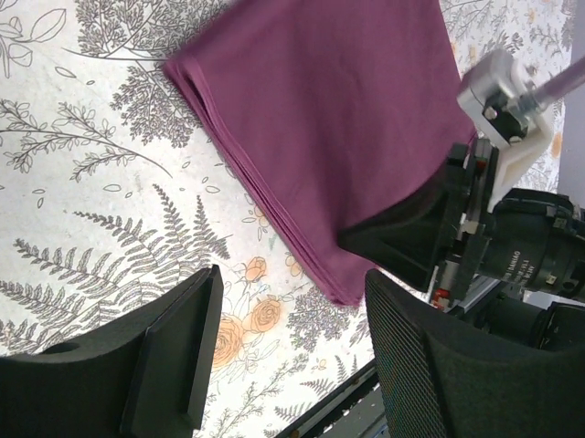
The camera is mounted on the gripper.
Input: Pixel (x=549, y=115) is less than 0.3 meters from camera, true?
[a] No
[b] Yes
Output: b
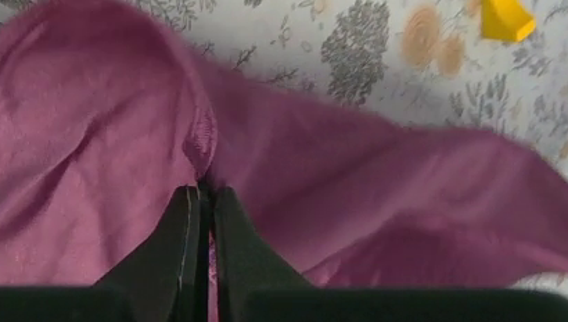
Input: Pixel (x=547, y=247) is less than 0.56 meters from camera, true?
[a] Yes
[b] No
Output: a
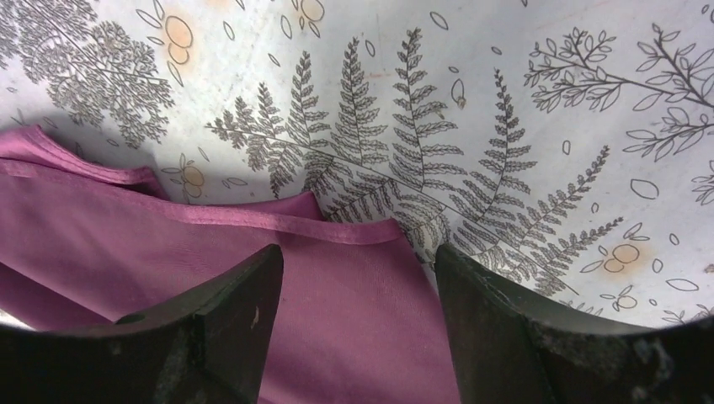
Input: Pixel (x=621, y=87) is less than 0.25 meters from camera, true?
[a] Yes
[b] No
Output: a
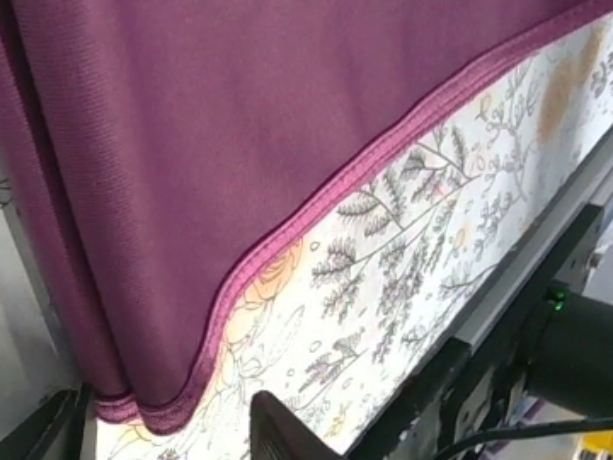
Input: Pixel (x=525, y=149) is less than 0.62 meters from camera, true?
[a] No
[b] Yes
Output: b
